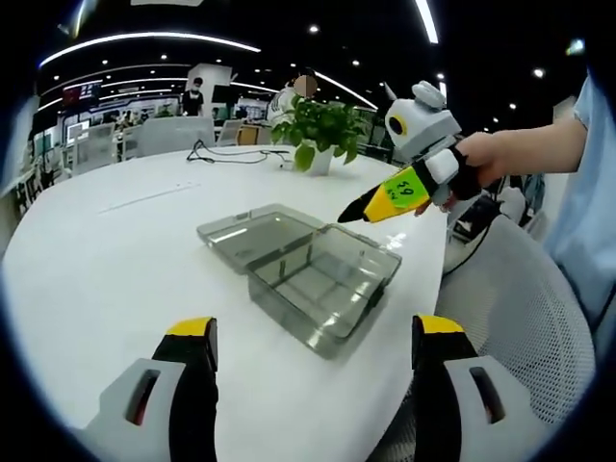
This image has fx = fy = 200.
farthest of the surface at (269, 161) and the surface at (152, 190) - The surface at (269, 161).
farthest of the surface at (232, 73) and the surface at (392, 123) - The surface at (232, 73).
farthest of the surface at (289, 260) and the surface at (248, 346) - The surface at (289, 260).
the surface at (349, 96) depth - 431.3 cm.
